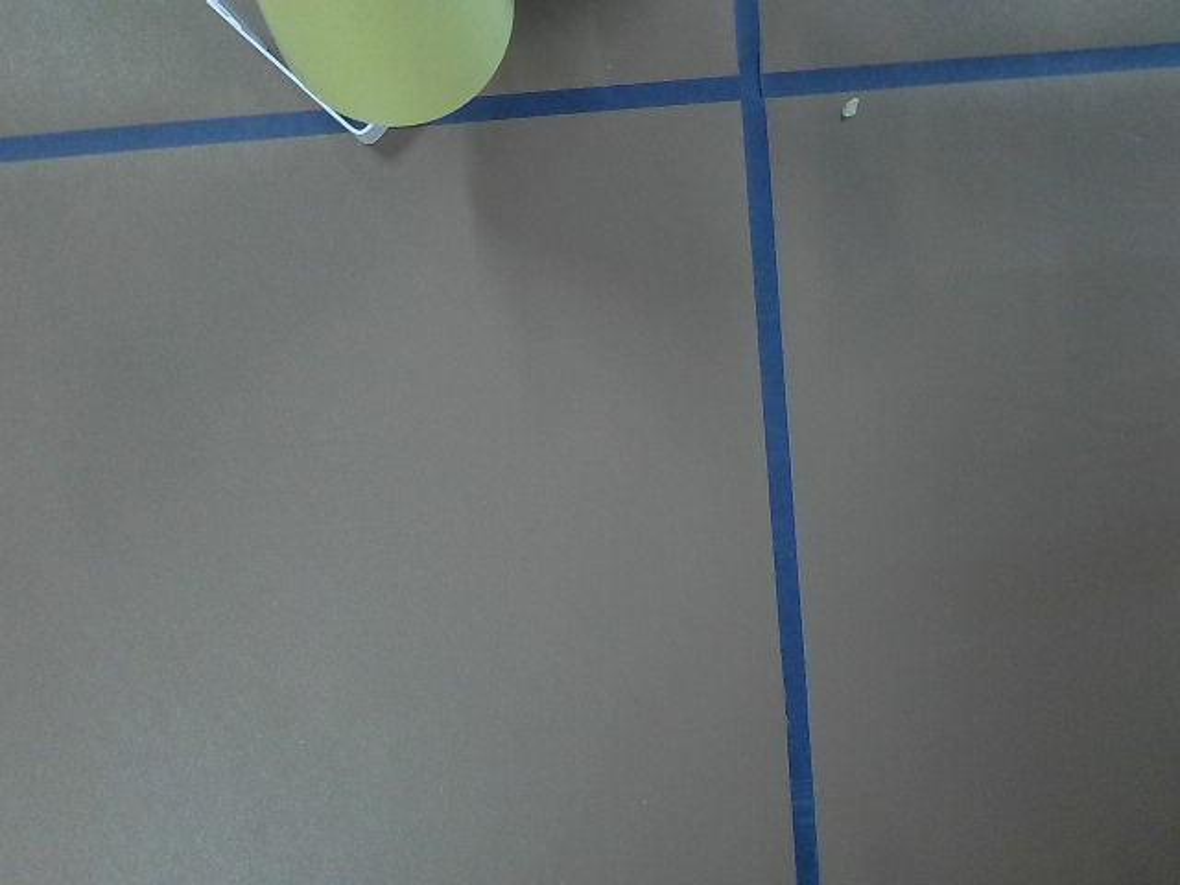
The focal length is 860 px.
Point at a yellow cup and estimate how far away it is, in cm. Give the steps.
Pixel: (391, 63)
Endpoints: (288, 62), (498, 62)
Size in pixels = 498 - 288 = 210 px
Physical size ≈ 6.1 cm
Distance = focal length * physical size / size in pixels = 860 * 6.1 / 210 = 25.0 cm
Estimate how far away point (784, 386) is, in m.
0.357
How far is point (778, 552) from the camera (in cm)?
36.1
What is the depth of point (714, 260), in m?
0.353
